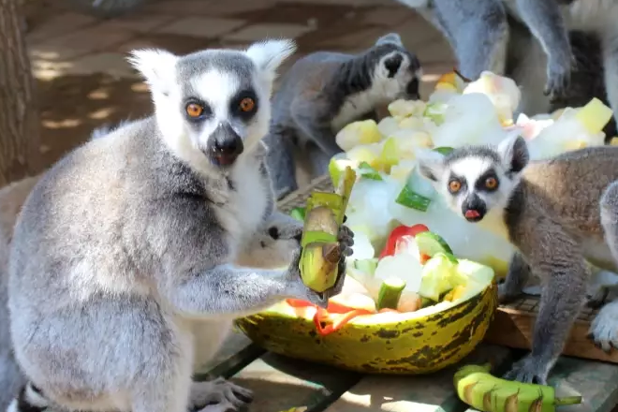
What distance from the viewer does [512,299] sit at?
3125 millimetres

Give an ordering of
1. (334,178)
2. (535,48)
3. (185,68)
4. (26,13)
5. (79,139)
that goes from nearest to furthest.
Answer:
(185,68) < (334,178) < (535,48) < (79,139) < (26,13)

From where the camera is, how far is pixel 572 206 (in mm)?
3007

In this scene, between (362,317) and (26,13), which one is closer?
(362,317)

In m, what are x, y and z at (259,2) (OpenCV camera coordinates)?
(-0.36, -1.51, 8.97)

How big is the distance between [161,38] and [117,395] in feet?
18.9

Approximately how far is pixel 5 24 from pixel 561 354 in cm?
290

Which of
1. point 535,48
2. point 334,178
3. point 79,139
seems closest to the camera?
point 334,178

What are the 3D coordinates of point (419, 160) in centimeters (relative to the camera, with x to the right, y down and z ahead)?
(29, -12, 315)

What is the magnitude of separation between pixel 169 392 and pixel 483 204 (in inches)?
34.7

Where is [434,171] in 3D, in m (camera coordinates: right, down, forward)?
(0.32, -0.09, 3.12)

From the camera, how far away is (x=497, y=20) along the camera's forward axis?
4537mm

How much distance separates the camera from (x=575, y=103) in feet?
15.6

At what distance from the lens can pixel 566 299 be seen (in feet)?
9.40

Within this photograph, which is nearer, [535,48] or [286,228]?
[286,228]

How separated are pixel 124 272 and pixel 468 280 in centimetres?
81

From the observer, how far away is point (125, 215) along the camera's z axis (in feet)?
8.67

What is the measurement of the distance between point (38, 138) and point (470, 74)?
73.5 inches

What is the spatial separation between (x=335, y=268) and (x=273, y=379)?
23.0 inches

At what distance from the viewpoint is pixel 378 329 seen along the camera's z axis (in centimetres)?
273

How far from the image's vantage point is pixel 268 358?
305 cm

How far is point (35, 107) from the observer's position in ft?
16.7
